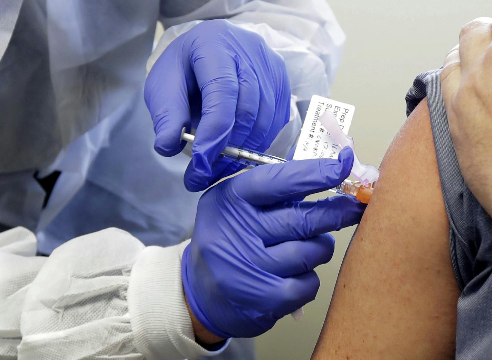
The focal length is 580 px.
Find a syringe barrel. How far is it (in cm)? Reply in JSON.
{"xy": [250, 157], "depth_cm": 41.2}
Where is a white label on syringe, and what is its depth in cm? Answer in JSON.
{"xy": [318, 132], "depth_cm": 38.0}
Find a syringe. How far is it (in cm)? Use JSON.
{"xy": [268, 158], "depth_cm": 41.5}
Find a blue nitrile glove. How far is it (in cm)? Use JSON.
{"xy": [264, 243], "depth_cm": 39.7}
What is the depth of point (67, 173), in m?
0.51
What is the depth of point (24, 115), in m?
0.50
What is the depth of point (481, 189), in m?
0.29
